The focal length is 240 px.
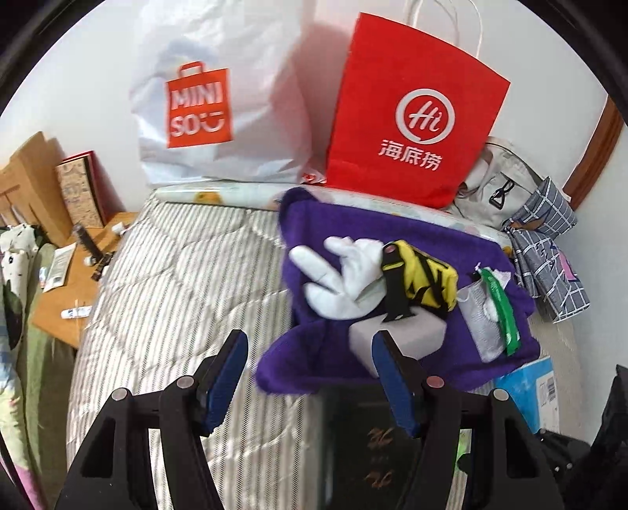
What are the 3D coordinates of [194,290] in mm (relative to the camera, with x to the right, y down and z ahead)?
(-125, 19, 239)

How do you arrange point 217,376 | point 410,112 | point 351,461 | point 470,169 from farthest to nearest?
point 470,169 → point 410,112 → point 351,461 → point 217,376

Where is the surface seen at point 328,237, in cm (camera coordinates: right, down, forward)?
(2.0, -3.9, 26.3)

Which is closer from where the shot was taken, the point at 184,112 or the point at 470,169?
the point at 184,112

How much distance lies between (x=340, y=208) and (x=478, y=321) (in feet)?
0.77

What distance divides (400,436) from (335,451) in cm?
4.6

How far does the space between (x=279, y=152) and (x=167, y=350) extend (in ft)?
0.86

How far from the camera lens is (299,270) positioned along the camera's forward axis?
0.23m

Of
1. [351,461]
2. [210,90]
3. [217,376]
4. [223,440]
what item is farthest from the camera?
[210,90]

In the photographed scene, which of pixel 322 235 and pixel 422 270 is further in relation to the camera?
pixel 322 235

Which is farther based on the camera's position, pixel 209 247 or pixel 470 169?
pixel 470 169

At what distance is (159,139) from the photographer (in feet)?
0.74

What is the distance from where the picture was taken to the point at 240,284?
0.25m

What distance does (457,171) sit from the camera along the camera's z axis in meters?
0.31

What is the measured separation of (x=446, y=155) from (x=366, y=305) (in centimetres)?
25.8

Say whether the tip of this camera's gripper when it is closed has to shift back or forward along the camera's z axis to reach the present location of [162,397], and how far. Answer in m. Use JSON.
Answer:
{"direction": "back", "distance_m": 0.068}

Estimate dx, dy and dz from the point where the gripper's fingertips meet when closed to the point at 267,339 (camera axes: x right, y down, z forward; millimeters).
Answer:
(-40, 30, 93)

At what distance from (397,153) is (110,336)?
1.411 ft

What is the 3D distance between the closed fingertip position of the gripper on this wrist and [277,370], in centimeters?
6.6

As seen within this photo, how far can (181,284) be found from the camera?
0.24 metres

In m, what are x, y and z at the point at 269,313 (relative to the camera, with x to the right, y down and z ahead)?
(-0.041, 0.041, 0.238)

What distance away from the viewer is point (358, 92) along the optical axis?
231 millimetres

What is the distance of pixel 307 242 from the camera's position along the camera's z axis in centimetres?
26.3

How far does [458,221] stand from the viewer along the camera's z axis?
315 millimetres

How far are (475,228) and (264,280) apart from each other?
32.9 cm

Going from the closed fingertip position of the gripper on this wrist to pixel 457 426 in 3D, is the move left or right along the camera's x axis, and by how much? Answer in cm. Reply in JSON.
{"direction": "right", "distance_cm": 4.3}

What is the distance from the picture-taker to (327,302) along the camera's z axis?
225 millimetres
